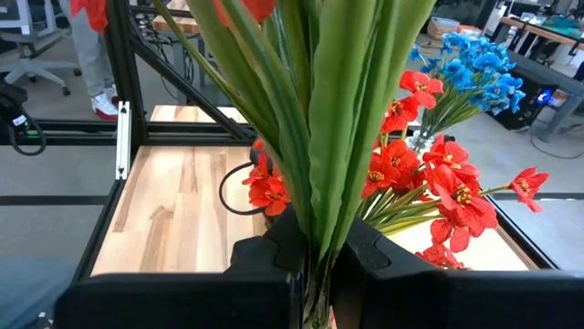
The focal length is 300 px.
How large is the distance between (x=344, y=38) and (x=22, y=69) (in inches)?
126.13

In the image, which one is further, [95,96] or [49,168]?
[95,96]

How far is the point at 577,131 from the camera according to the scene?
3008 millimetres

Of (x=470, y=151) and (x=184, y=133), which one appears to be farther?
(x=470, y=151)

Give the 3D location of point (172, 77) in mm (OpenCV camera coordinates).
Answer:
(-228, -162, 571)

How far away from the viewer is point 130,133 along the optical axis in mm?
590

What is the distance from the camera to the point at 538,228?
1.83 m

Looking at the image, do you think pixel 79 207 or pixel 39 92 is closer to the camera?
pixel 79 207

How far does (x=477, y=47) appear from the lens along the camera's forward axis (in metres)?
0.55

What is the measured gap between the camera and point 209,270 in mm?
439

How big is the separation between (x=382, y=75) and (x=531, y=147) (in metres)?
3.36

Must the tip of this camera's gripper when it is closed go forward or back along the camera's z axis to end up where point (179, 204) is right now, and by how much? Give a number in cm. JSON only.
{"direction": "forward", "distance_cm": 42.4}

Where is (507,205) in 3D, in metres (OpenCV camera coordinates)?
(1.464, 0.296, 1.975)

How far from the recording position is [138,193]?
0.54 meters

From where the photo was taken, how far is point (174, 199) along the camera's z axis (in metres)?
0.54

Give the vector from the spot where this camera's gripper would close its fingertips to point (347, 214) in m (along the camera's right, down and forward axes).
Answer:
(0.004, -0.005, -0.031)

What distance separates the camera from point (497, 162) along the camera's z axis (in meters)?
2.38

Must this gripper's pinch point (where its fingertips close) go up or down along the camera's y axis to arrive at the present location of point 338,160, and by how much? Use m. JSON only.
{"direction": "up", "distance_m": 0.019}

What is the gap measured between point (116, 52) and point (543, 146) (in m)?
3.40

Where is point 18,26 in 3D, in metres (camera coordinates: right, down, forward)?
(-1.852, -0.913, 2.009)

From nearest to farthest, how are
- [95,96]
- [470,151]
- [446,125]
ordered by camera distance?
[446,125] < [95,96] < [470,151]

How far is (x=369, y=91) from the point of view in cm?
6.8

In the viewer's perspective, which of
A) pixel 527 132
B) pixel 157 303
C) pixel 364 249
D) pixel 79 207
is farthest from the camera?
pixel 527 132

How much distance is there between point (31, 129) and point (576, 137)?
160.94 inches

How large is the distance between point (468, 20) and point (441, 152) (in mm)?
6501

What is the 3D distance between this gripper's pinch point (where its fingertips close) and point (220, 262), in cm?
38.5

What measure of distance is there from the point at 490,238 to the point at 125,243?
2.119 ft
